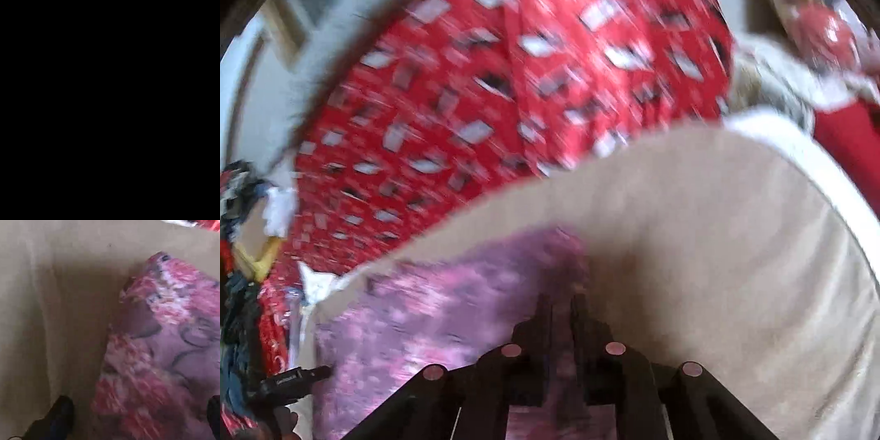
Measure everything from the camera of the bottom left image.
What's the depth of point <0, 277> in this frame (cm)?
Point <0, 277> has a depth from the camera of 15.7 centimeters.
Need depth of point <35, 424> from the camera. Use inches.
Point <35, 424> lies at roughly 3.4 inches from the camera.
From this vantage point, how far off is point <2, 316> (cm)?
In camera coordinates, point <2, 316> has a depth of 14.3 centimeters.
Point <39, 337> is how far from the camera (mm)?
Seen from the camera, point <39, 337> lies at a depth of 137 millimeters.
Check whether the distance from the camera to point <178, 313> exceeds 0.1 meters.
Yes.
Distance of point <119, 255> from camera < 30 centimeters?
Yes.
